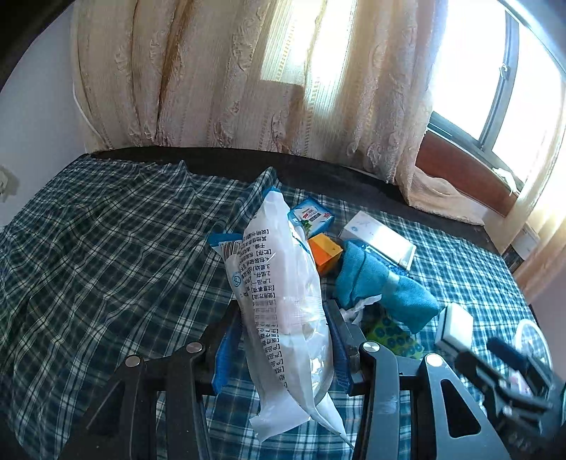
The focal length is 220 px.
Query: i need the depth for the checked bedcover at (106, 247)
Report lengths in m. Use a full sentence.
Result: Relative to the camera, the checked bedcover at (106, 247) sits at a depth of 0.201 metres.
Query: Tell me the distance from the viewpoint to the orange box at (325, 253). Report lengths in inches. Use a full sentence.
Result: Relative to the camera, the orange box at (325, 253) sits at a depth of 8.5 inches.
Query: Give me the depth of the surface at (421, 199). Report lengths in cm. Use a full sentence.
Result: The distance from the camera to the surface at (421, 199) is 39.8 centimetres.
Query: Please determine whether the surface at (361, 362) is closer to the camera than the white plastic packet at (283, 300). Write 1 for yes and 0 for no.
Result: 1
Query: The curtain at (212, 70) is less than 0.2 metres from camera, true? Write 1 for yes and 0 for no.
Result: 0
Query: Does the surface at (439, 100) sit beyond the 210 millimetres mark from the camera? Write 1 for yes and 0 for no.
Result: 1
